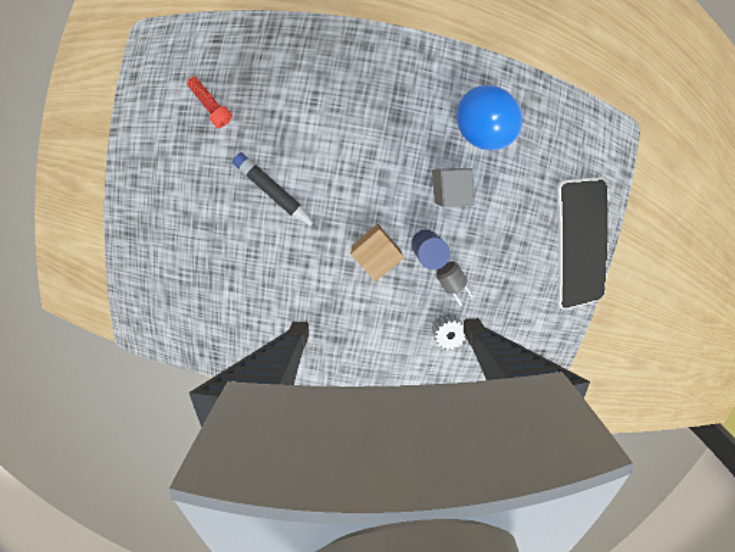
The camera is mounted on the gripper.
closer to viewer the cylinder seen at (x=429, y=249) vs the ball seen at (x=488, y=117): ball
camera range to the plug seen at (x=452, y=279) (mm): 289
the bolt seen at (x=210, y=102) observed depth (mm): 246
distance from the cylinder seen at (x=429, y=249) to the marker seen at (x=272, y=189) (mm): 144
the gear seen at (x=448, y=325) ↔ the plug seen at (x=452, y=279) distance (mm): 50
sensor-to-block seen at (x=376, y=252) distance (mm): 275
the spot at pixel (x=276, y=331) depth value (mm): 331
